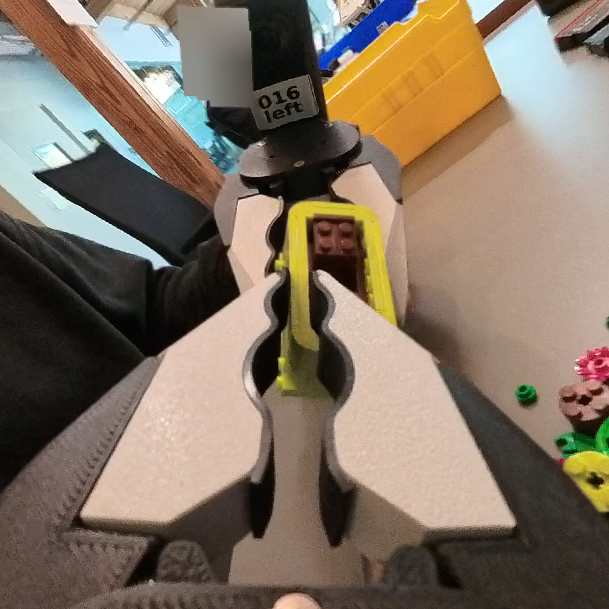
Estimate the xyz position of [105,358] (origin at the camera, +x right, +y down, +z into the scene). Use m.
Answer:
(-0.143, 0.039, 0.320)

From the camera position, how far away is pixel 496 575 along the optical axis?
2.27 inches

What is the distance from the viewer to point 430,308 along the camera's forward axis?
26.2cm

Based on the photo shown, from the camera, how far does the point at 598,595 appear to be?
5.6 centimetres

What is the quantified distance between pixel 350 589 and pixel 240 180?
0.771 feet

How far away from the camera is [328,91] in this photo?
2.020 ft

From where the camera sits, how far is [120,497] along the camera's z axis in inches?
2.62

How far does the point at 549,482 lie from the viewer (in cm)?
7.0

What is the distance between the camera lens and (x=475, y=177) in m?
0.351

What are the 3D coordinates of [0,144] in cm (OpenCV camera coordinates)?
(-250.3, -132.4, 370.5)

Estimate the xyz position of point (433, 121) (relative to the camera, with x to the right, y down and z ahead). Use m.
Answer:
(0.128, -0.182, 0.453)

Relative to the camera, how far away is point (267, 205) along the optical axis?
23.4 centimetres

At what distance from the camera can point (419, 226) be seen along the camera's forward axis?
35.2cm

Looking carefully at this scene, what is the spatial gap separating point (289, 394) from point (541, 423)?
0.094 m
